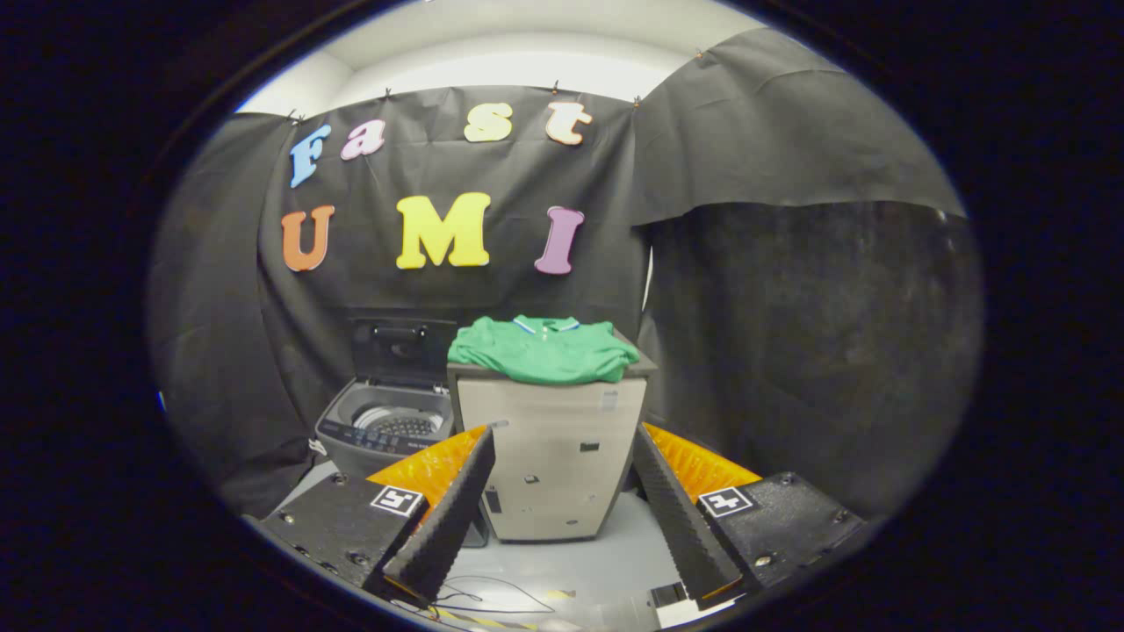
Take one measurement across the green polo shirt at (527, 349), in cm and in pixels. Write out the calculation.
Actual span: about 35.0 cm
Endpoints: (450, 345), (639, 355)
Span in the image = sqrt((639 - 450)^2 + (355 - 345)^2) = 189 px
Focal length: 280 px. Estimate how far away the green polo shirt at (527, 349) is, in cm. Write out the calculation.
Depth = focal length * actual span / span in the image = 280 * 35.0 / 189 = 51.9 cm
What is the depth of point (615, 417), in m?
0.530
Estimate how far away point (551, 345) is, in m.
0.531
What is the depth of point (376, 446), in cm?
47.0
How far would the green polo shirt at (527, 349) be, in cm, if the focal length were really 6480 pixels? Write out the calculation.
Depth = focal length * actual span / span in the image = 6480 * 35.0 / 189 = 1200.0 cm
